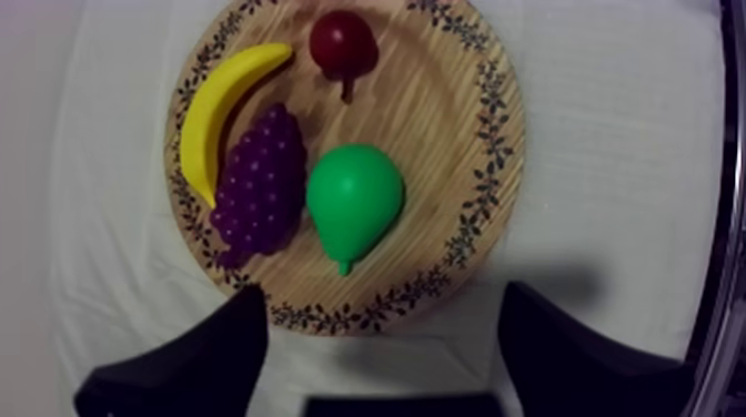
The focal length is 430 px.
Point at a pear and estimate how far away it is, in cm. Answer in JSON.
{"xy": [355, 183], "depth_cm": 28.6}
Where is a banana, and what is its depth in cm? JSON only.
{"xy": [244, 69], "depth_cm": 33.6}
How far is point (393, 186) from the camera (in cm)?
29.7
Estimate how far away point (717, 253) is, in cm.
26.3
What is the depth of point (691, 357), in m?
0.270
